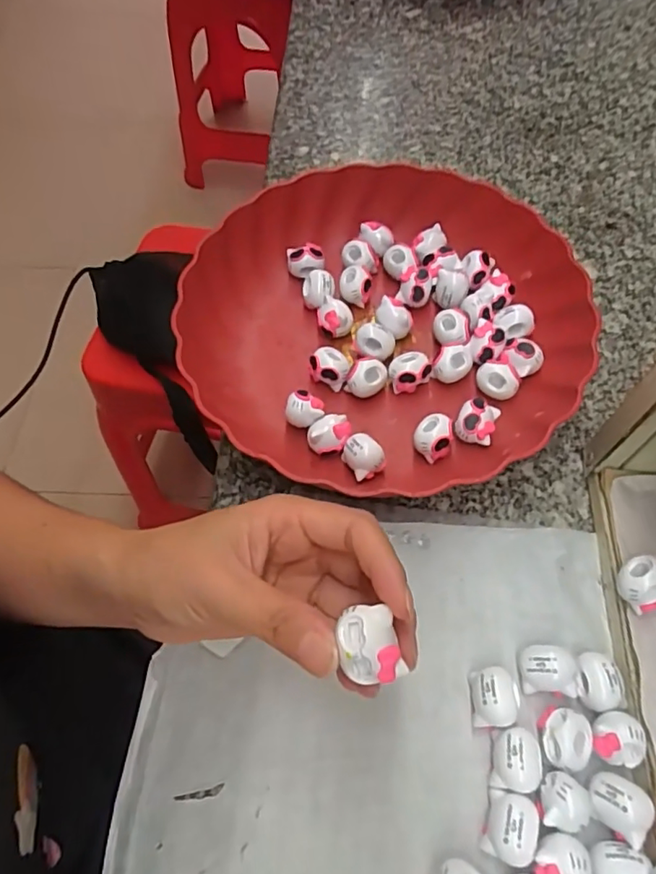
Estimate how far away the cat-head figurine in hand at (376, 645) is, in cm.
18.9
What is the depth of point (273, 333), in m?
0.332
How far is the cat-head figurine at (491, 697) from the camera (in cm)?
26.2
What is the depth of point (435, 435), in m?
0.317
